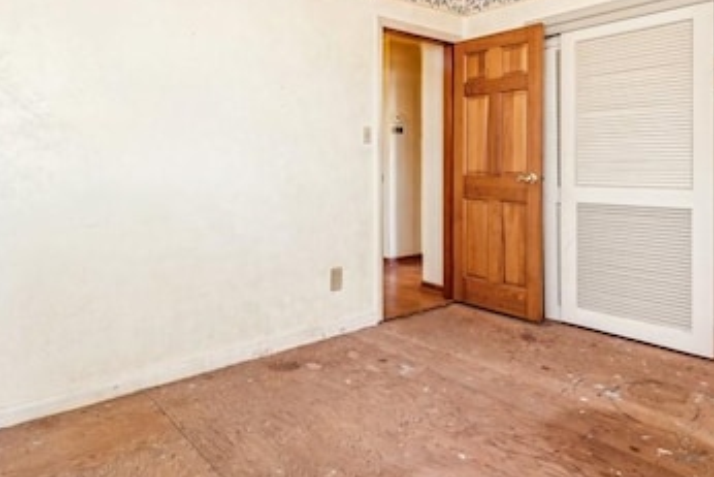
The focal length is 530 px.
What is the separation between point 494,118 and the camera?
3.68 metres

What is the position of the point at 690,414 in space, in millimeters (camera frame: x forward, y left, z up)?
(2383, -1456, -743)

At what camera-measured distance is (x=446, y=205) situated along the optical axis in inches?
164

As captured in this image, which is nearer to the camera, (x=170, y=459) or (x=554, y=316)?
(x=170, y=459)

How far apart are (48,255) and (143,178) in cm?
52

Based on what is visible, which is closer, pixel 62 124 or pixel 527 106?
pixel 62 124

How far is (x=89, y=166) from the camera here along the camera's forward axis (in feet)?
8.11

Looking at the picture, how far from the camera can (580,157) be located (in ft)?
11.1

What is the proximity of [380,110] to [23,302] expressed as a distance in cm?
226

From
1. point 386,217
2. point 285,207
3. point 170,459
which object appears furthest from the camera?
point 386,217

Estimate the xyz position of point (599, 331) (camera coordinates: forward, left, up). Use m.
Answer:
(3.46, -1.56, -0.57)

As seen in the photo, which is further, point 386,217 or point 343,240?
point 386,217

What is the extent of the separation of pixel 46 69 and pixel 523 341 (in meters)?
2.92

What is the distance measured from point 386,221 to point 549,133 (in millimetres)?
2670

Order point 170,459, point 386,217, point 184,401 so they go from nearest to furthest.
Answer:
point 170,459, point 184,401, point 386,217

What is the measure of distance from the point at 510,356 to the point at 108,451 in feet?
6.64

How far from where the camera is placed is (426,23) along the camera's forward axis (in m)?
3.70

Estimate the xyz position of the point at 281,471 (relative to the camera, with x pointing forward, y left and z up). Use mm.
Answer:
(2067, 263, -815)

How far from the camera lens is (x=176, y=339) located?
9.36ft

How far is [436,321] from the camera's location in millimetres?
3755

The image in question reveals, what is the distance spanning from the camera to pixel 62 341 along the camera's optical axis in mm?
2519

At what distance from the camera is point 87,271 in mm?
2541

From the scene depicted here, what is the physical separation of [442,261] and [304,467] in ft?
8.34
